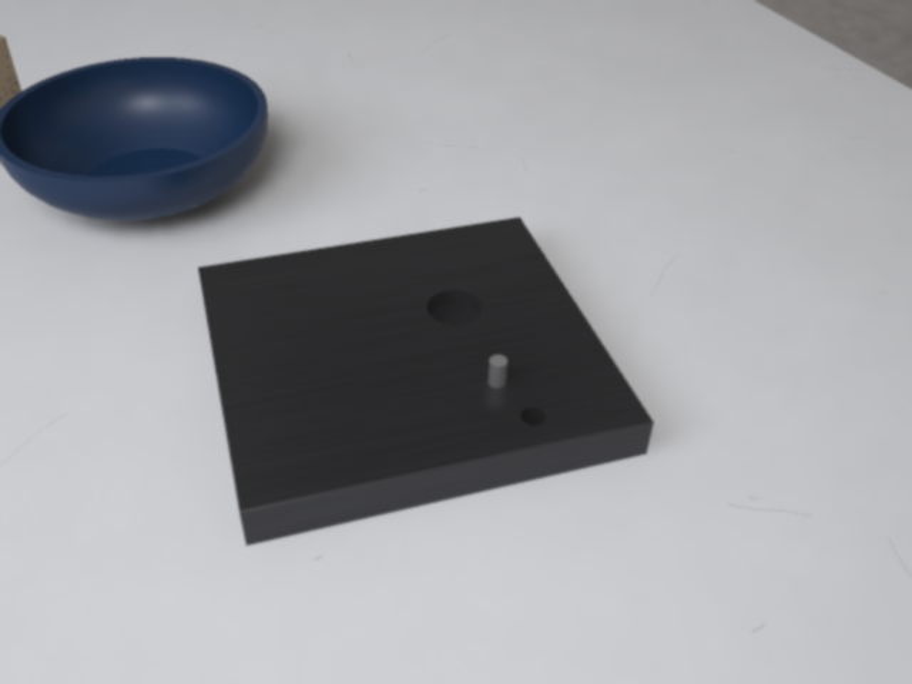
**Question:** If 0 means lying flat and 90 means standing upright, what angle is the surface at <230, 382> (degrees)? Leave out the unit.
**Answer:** 0

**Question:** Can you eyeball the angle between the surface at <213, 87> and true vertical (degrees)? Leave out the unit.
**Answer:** 15

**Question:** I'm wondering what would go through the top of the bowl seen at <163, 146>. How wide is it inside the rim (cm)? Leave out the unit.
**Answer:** 11.5

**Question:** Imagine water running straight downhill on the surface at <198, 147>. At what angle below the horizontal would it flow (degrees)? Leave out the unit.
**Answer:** 28

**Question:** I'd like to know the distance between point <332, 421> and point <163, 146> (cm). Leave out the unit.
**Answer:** 23.3

